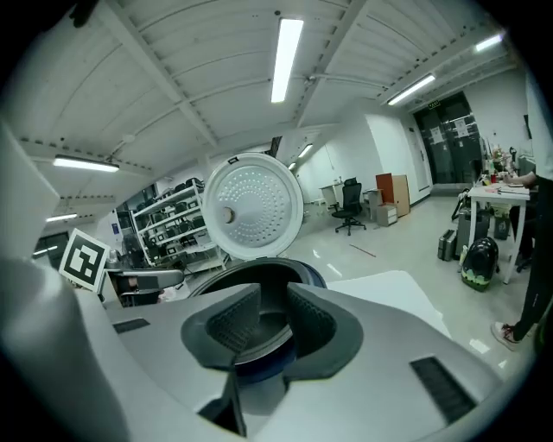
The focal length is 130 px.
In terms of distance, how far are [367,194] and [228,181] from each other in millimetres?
3001

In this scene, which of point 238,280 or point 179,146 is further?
point 179,146

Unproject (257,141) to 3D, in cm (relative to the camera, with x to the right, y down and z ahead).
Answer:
(-37.7, -183.8, 281.3)

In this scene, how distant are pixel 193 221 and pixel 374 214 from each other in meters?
3.819

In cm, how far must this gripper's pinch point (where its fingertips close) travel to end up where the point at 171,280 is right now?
17.5

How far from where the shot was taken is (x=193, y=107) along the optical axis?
1.473m

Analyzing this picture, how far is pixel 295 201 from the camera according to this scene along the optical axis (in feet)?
0.950

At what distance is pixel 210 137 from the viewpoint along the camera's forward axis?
7.471ft

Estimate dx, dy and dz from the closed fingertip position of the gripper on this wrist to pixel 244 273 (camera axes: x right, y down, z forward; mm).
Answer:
(-60, 74, 182)

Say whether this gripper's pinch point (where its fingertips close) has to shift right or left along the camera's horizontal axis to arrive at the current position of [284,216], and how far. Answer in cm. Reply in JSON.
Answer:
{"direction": "right", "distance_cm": 3.3}

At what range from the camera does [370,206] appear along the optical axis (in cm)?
240.1

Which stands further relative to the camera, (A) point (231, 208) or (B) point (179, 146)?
(B) point (179, 146)

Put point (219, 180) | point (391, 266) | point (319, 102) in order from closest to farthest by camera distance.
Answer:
point (219, 180), point (391, 266), point (319, 102)

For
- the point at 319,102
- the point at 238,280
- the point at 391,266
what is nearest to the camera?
the point at 238,280

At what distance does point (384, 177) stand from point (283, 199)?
9.976 ft

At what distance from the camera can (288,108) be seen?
2.261 metres

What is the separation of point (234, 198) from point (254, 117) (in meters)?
2.880

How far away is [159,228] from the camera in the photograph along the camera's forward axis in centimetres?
261.4

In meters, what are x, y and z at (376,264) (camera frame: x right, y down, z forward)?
(1.269, 0.569, 1.330)

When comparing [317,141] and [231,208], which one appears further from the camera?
[317,141]

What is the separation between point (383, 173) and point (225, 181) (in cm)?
317.6

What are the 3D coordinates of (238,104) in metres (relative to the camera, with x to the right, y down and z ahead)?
(-0.603, -1.986, 1.787)

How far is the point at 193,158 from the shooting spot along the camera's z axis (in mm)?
2678

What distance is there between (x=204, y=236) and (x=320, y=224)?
112.23 inches

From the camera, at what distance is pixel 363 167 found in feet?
8.756

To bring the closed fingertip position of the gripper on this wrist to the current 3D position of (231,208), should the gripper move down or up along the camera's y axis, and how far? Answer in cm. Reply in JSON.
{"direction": "up", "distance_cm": 8.0}

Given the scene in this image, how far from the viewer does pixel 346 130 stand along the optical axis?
8.804ft
